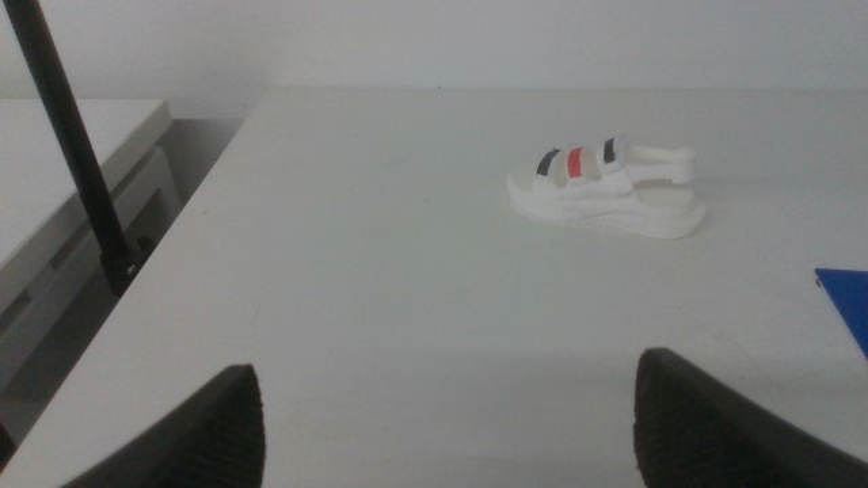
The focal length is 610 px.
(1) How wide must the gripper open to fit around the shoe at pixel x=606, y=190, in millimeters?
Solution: 60 mm
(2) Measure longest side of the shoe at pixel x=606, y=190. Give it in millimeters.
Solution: 107 mm
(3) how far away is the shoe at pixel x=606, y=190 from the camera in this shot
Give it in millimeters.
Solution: 414 mm
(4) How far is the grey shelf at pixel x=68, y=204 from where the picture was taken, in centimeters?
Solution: 44.0 cm
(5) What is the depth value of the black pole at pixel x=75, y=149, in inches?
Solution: 16.3 in
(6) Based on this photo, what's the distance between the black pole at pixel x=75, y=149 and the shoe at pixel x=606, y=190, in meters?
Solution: 0.359 m
